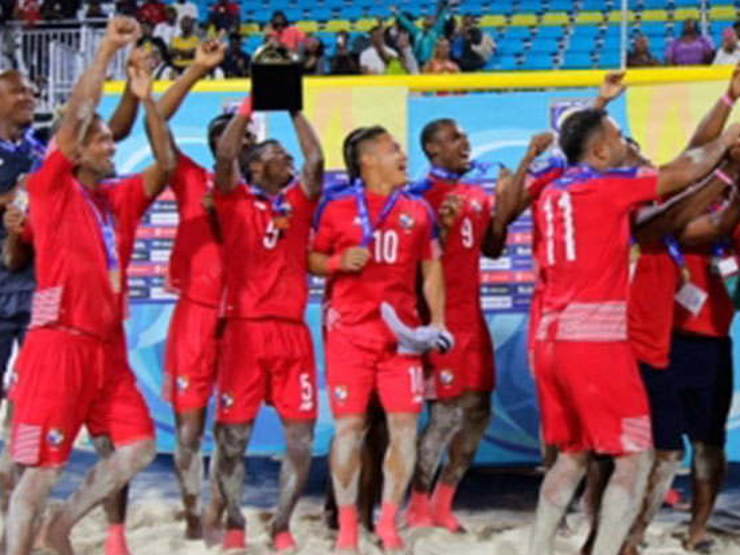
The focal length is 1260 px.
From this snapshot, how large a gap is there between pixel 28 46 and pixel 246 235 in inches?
388

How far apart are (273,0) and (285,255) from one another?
16.9 metres

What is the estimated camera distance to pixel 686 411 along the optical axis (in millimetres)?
6204

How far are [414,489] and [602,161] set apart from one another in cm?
231

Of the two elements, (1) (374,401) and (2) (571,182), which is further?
(1) (374,401)

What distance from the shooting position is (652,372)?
19.5 feet

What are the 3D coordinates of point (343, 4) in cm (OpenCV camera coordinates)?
(-46, -472, 2186)

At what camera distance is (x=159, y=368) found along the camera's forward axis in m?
8.58

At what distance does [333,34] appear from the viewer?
65.5ft

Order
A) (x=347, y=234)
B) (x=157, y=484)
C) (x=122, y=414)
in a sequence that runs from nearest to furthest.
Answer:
(x=122, y=414) < (x=347, y=234) < (x=157, y=484)

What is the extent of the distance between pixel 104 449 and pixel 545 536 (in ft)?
7.11

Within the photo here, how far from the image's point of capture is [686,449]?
828cm

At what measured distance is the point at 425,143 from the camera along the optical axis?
707 cm

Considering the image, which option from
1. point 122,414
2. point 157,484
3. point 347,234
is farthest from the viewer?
point 157,484

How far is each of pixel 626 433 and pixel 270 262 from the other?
201 cm

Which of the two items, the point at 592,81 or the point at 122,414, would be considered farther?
the point at 592,81

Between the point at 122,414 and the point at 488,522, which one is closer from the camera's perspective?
the point at 122,414

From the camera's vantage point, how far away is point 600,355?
5263mm

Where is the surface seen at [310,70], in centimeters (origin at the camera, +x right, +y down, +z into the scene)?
(-73, -255, 1557)

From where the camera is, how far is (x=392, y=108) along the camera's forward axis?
8.33 m

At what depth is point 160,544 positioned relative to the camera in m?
6.29

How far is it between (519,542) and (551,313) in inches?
61.9

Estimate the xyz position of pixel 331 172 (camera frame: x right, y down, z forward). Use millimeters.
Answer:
(-257, -693, 8354)
